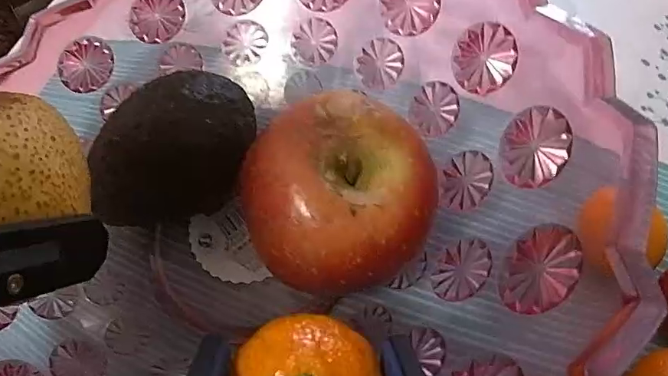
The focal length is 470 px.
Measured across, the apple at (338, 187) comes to six centimetres.
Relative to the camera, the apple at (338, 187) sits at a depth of thirteen centimetres.
